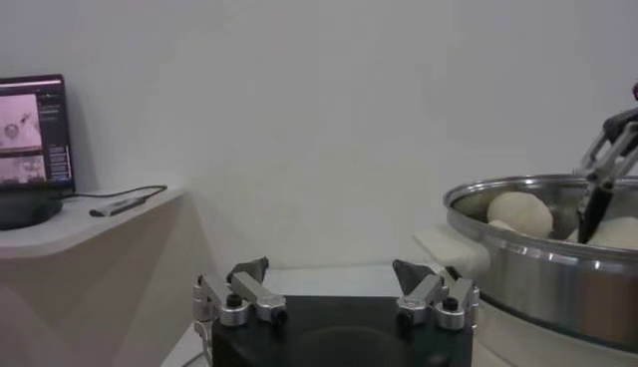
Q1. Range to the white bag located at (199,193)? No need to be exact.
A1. Not in view

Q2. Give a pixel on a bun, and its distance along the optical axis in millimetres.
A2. (519,211), 411mm

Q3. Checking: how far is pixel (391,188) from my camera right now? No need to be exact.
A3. 687mm

